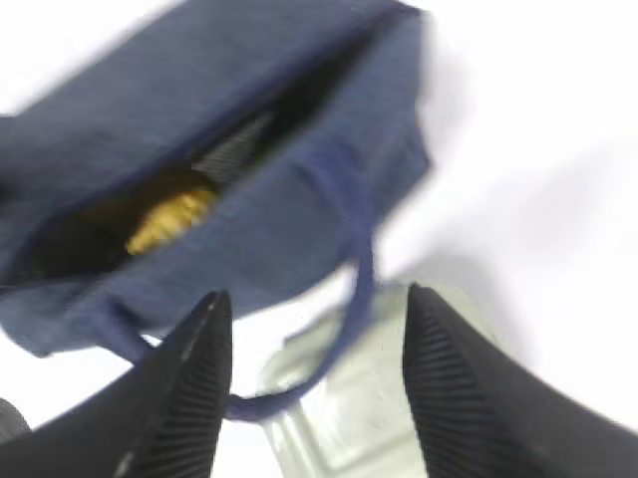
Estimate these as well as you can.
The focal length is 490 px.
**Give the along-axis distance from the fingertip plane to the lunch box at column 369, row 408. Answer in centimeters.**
11.1 centimeters

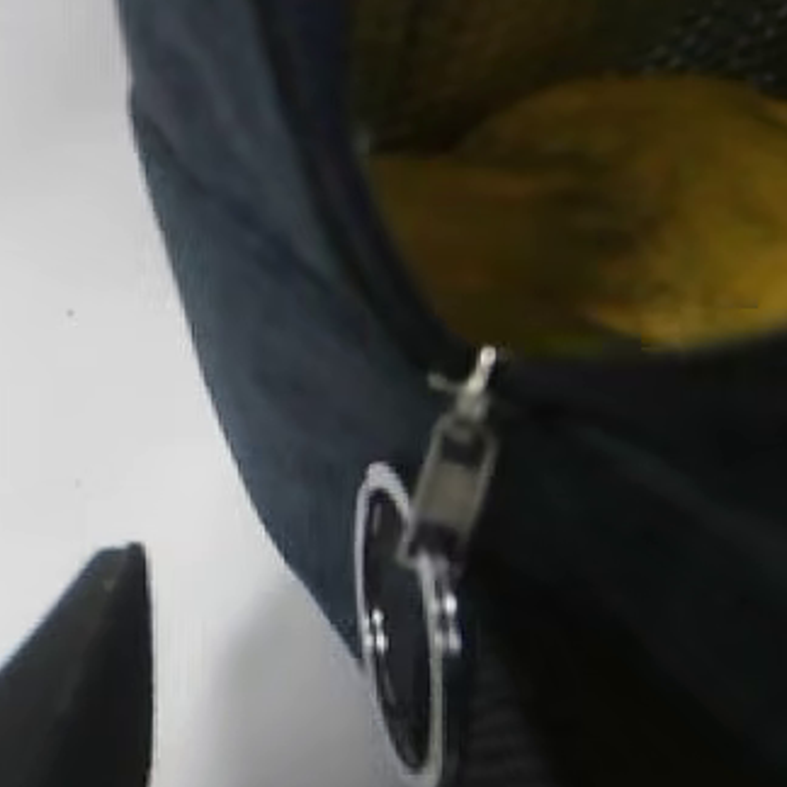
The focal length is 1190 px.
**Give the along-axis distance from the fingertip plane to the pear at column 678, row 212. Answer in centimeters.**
3.1 centimeters

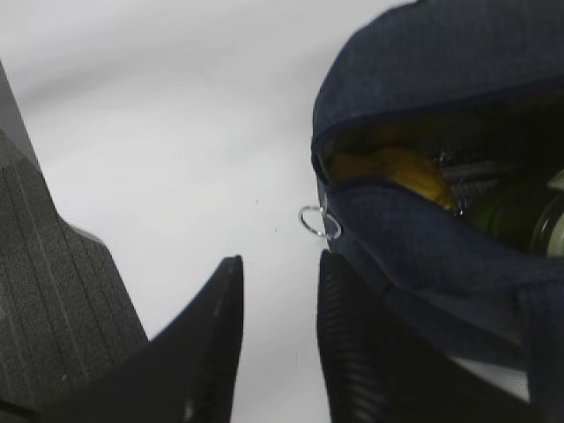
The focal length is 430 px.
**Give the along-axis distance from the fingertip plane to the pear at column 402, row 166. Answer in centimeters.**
17.8 centimeters

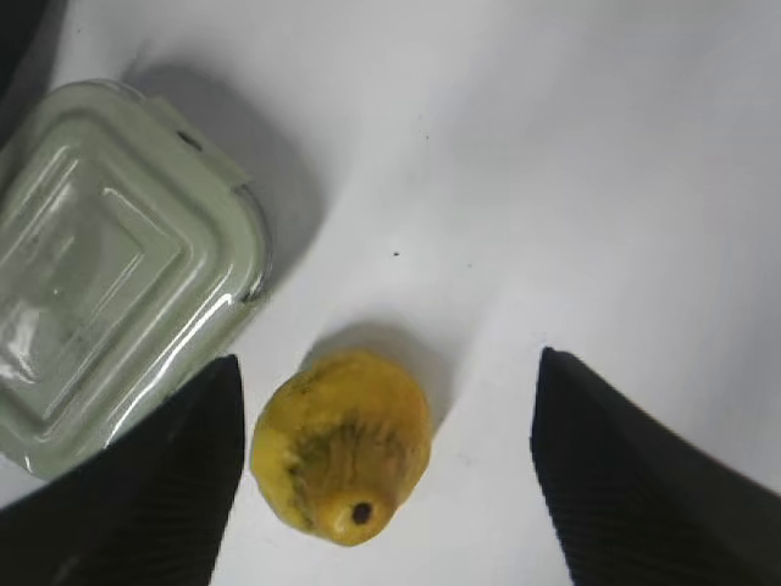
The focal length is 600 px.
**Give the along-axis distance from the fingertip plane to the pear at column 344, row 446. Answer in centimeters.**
6.1 centimeters

